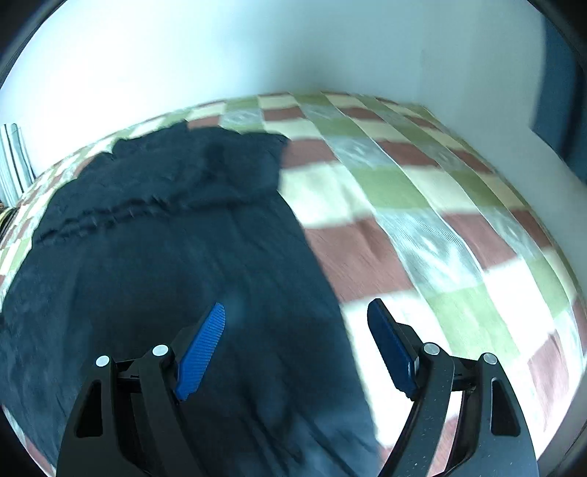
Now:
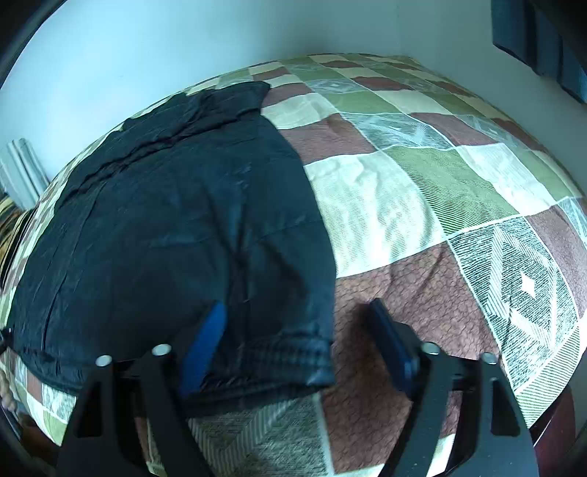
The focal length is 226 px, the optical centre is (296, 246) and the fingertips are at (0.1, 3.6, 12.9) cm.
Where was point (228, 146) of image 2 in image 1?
[241, 245]
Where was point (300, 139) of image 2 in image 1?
[332, 256]
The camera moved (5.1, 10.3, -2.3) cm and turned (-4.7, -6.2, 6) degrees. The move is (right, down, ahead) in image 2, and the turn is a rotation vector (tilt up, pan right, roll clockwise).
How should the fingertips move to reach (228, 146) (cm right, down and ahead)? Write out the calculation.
Same point in image 1: (241, 245)
Lens distortion: too large to triangulate
Estimated depth ≈ 21.3 cm
Right of the camera ≈ -7.2 cm
Down from the camera ≈ -10.6 cm
From the fingertips = (right, down, depth) - fingertips = (-7.2, -10.6, 21.3) - (0.1, 3.6, 12.9) = (-7.3, -14.2, 8.4) cm
Would closing now pinch that exact spot? no
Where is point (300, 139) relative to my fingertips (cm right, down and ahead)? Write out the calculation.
Same point in image 1: (332, 256)
Lens distortion: too large to triangulate
Estimated depth ≈ 22.6 cm
Right of the camera ≈ 0.4 cm
Down from the camera ≈ -11.6 cm
From the fingertips = (right, down, depth) - fingertips = (0.4, -11.6, 22.6) - (0.1, 3.6, 12.9) = (0.3, -15.2, 9.7) cm
Would closing now pinch that exact spot? no
